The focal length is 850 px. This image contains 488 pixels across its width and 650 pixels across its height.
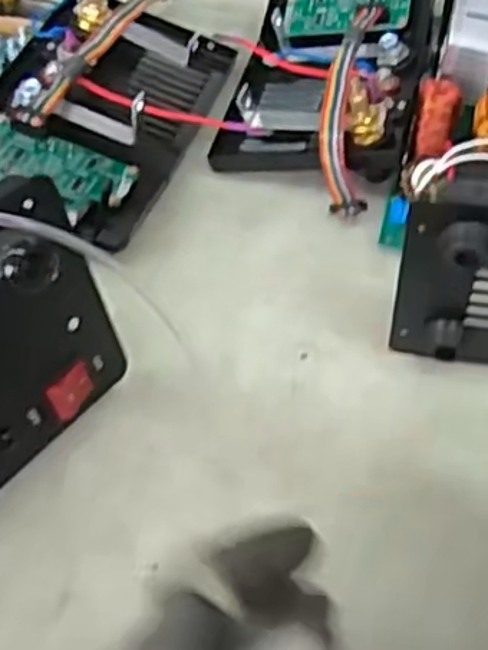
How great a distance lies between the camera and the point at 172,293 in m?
0.49

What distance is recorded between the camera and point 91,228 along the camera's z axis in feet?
1.67

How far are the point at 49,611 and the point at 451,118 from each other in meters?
0.34

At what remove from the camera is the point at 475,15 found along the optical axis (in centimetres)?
52.5

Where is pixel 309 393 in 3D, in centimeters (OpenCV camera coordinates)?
(3.5, 3.6, 45.6)

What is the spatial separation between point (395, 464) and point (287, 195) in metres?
0.19

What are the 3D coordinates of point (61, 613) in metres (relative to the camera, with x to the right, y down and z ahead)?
(-0.079, 0.125, 0.406)

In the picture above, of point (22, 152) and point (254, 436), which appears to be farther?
point (22, 152)

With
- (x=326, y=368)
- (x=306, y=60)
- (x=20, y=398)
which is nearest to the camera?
(x=20, y=398)

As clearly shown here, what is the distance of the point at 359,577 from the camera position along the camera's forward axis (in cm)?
39.5

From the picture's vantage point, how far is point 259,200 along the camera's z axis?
1.759ft

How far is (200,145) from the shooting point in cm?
55.9

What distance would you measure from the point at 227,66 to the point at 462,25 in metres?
0.17

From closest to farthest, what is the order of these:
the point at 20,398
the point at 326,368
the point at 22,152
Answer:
the point at 20,398 → the point at 326,368 → the point at 22,152

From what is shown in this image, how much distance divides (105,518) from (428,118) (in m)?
0.29

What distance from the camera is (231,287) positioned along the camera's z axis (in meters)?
0.50

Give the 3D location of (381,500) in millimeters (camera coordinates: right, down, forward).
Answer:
(66, 83, 419)

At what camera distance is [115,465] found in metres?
0.44

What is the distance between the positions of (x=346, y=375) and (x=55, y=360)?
0.15 metres

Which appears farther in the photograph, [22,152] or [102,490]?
[22,152]

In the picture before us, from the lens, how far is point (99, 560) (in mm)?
415

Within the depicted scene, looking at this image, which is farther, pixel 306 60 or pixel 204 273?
pixel 306 60

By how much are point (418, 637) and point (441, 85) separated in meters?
0.31
